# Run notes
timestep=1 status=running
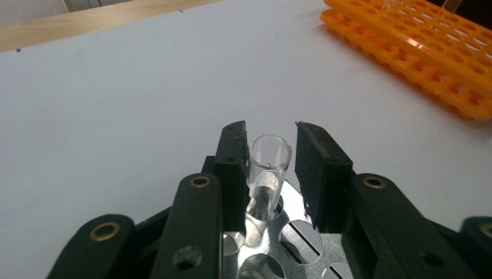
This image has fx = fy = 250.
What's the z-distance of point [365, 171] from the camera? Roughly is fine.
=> Around 224 mm.
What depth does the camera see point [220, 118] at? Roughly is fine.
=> Its depth is about 246 mm.
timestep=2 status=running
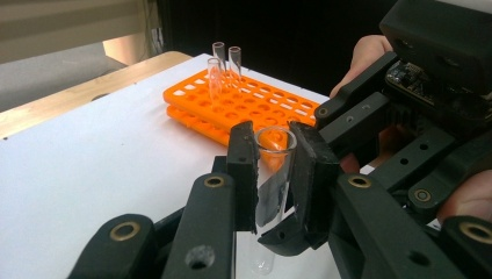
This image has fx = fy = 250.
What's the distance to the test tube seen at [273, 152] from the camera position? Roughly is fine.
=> Roughly 88 mm from the viewpoint.
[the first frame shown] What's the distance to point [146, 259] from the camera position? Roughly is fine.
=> 61 mm, roughly.
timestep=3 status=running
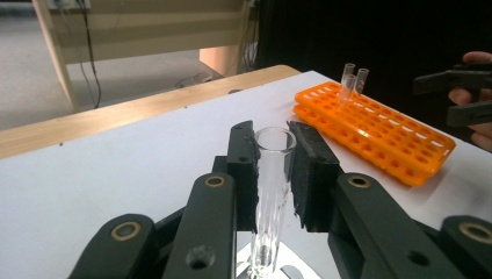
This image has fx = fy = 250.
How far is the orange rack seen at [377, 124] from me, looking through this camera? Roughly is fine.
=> Somewhere near 407 mm.
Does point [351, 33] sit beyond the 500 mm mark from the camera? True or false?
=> true
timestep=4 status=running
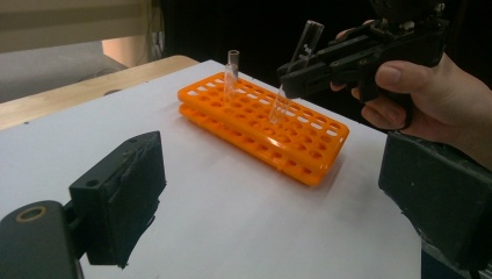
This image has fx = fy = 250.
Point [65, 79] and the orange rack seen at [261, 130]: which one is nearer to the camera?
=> The orange rack seen at [261, 130] sits closer.
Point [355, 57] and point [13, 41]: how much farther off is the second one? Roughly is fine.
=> Just about 981 mm.
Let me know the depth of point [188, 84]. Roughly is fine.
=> Approximately 505 mm.
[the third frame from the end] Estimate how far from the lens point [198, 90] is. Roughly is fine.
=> Estimated at 364 mm.
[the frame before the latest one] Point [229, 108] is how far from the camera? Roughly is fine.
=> Somewhere near 484 mm.
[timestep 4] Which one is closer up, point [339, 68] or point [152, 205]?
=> Looks like point [152, 205].
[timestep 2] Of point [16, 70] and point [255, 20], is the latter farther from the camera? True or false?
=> false
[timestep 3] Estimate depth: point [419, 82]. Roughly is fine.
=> 352 mm, roughly.
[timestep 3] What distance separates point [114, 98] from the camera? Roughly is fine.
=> Looks like 1690 mm.
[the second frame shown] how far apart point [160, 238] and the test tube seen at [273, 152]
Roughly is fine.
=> They're about 44 mm apart.
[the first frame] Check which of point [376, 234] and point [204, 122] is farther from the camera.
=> Probably point [204, 122].
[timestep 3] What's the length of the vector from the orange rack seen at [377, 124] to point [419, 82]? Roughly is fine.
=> Best guess: 85 mm.
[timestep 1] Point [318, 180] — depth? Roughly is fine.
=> Maybe 81 mm.
